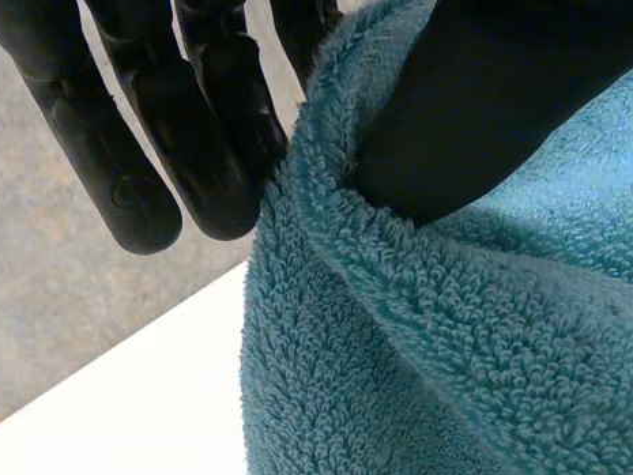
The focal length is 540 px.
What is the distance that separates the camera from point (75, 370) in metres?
0.58

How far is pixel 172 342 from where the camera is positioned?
52.9cm

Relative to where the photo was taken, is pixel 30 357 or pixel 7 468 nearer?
pixel 7 468

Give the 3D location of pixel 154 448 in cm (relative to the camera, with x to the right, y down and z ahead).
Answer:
(-11.9, 15.5, 38.3)

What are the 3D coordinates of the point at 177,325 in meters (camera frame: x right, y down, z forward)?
(-0.146, 0.093, 0.555)

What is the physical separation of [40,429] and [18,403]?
87 mm

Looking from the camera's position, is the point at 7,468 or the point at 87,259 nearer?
the point at 7,468

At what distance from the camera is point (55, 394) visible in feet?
1.82

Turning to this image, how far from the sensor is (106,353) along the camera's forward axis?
0.58m

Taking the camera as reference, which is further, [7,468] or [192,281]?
[192,281]

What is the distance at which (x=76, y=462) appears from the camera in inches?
16.36

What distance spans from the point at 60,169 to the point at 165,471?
34.1cm

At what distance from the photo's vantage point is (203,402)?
0.41m

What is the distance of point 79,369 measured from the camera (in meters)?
0.58

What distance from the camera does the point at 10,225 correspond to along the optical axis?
1.758 feet

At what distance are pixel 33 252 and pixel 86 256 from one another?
5.3 centimetres

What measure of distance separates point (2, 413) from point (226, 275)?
0.29m

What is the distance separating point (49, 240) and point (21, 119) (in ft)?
0.42

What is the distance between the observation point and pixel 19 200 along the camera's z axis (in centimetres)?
53.5

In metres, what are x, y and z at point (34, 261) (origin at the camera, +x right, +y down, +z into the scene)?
(-0.299, 0.026, 0.549)
